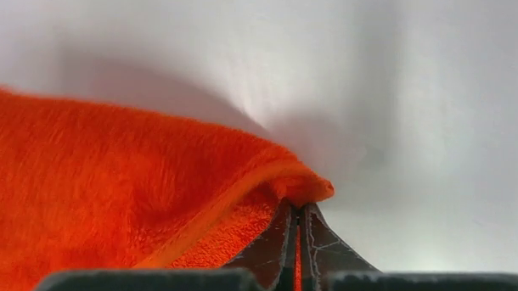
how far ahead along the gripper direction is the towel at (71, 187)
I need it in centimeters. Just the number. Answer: 0.6
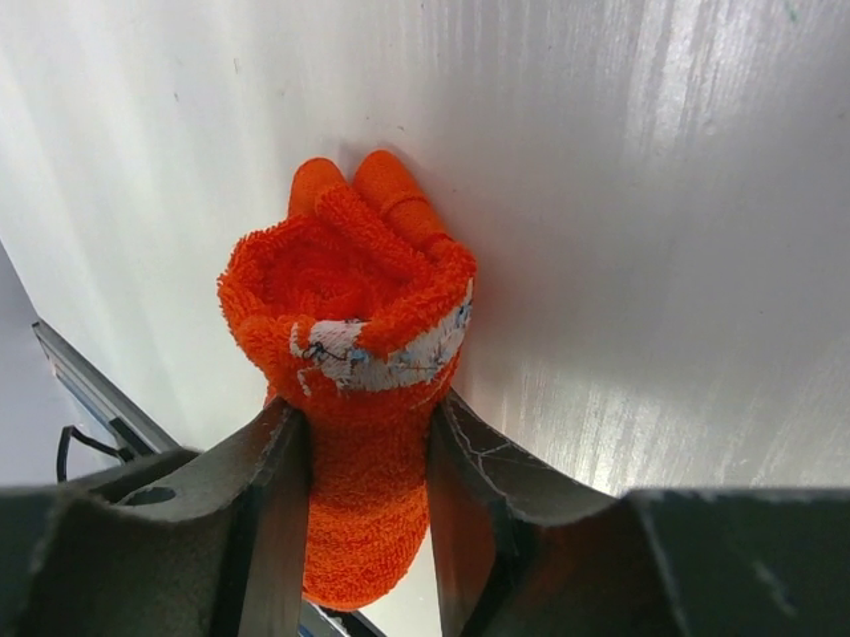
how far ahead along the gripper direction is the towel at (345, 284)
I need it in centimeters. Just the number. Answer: 0.9
